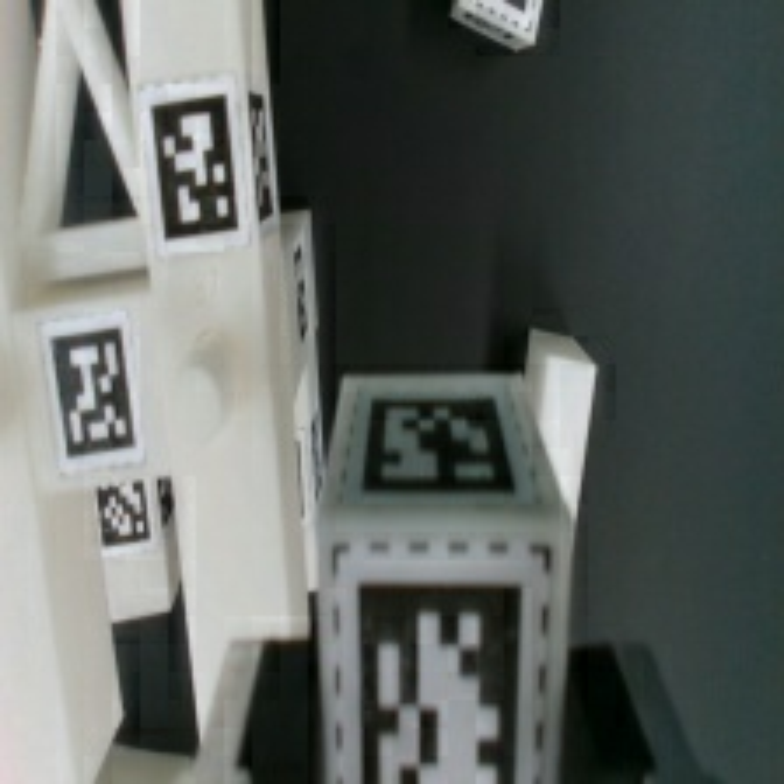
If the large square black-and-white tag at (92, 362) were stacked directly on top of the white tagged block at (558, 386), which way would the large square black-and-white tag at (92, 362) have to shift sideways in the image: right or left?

Right

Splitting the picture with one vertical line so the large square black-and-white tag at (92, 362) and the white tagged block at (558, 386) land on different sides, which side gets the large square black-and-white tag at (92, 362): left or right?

Left

